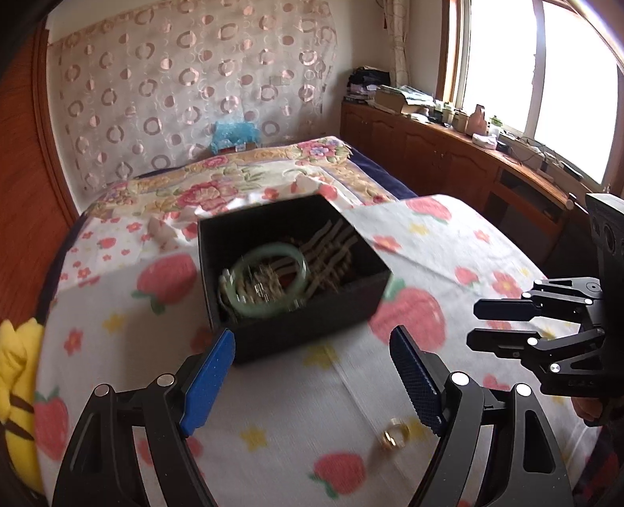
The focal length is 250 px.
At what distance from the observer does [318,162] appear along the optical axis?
3.917ft

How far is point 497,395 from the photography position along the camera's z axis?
0.058 m

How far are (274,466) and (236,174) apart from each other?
1133 millimetres

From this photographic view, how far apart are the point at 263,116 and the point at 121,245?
156.8cm

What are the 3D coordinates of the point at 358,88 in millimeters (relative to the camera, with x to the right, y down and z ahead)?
(393, -1437, 1738)

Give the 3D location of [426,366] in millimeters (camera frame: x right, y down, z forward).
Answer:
(42, 41, 75)

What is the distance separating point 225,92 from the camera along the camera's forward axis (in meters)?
1.503

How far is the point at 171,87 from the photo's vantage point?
126.0cm

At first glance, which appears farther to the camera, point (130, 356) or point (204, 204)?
point (204, 204)

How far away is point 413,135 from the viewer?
138.9cm

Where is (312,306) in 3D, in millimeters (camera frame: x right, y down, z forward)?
(0, 33, 150)

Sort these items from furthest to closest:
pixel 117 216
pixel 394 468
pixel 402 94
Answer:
pixel 402 94
pixel 117 216
pixel 394 468

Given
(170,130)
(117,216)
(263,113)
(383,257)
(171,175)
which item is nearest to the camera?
(383,257)

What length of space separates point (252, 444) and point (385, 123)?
6.275ft

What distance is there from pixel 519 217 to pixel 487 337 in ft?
5.353

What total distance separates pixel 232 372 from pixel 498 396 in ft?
0.557

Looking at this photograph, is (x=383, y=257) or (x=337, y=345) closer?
(x=337, y=345)

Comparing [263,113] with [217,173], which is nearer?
[217,173]

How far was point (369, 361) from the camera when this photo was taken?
0.173m

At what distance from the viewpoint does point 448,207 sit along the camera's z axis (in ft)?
1.197

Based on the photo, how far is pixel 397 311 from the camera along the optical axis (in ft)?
0.687

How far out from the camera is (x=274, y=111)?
1750mm

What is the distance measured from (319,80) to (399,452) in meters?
2.235
